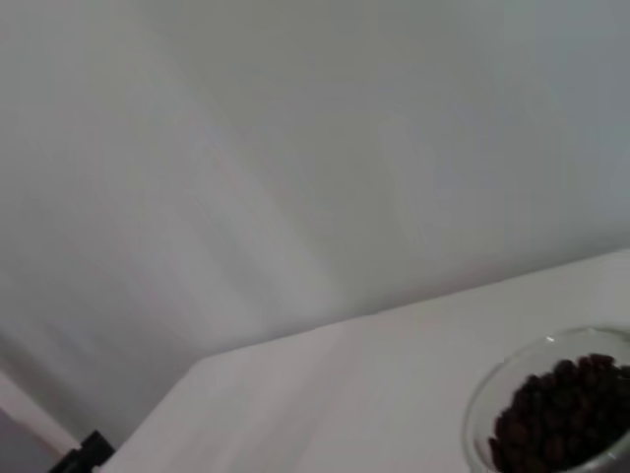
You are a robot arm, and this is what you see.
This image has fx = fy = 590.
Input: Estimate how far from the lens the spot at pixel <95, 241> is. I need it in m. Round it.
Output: Estimated at 0.80 m.
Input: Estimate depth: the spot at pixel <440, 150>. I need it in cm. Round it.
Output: Close to 48 cm.
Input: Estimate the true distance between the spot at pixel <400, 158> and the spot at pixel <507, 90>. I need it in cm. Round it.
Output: Best guess: 11 cm.
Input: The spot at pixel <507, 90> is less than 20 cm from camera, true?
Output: no
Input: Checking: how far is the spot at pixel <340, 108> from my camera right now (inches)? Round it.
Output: I'd estimate 20 in.
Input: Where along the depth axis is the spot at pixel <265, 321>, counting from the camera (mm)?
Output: It's about 745 mm away.
